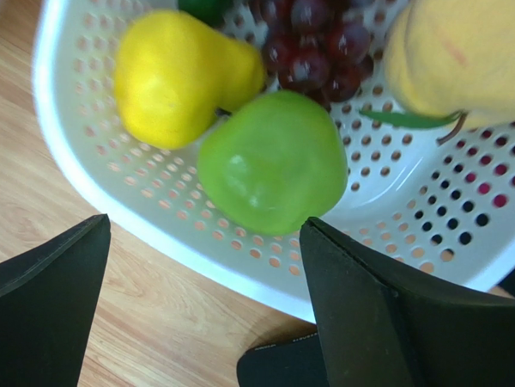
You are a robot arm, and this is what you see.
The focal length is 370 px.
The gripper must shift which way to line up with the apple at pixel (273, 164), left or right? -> right
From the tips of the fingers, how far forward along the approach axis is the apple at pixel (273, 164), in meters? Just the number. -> 0.034
